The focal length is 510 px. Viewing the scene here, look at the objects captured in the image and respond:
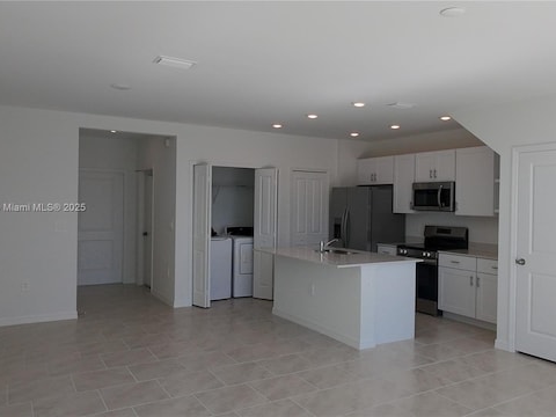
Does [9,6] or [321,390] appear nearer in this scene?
[9,6]

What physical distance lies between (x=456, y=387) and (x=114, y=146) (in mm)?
6538

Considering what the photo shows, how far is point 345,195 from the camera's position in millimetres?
7286

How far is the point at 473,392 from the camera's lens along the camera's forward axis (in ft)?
11.9

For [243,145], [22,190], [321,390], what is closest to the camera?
[321,390]

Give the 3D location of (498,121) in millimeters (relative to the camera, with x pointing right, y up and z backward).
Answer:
(2104, 834, -4702)

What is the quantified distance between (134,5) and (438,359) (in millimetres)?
3674

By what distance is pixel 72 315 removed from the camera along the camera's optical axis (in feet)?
19.7

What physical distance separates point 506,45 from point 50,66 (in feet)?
10.5

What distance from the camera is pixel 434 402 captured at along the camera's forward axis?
345 cm

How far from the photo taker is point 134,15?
2.78 metres

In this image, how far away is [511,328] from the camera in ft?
15.1

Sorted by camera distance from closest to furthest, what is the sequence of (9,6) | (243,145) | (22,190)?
(9,6) → (22,190) → (243,145)

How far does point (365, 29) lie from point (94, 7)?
146 cm

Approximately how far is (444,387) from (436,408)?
42 centimetres

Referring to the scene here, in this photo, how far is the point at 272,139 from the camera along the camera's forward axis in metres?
7.25

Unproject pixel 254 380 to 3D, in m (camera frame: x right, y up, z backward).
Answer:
(-0.18, -1.32, -3.91)

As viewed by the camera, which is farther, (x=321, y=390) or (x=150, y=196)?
(x=150, y=196)

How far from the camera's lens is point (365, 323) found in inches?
188

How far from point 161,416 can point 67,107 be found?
3655 mm

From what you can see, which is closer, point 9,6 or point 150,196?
point 9,6

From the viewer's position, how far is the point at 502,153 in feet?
15.4

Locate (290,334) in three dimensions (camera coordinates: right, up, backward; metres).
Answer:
(0.13, -1.31, -5.28)
